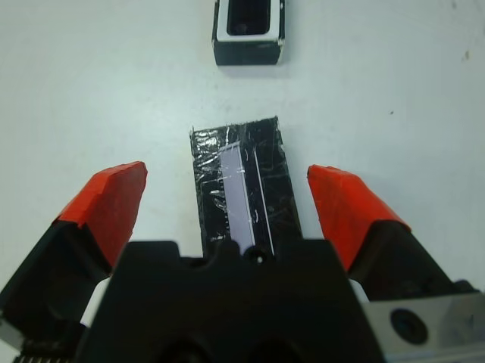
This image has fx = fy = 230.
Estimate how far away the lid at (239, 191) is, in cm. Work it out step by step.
Real size ≈ 5.6 cm
Edges: (197, 198), (291, 183)
Size in the image = √((291 - 197)² + (198 - 183)²) = 95 px
Depth = focal length × real size / size in the image = 230 × 5.6 / 95 = 13.6 cm
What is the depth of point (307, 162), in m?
0.155
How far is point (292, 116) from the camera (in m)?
0.163
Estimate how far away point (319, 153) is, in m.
0.156
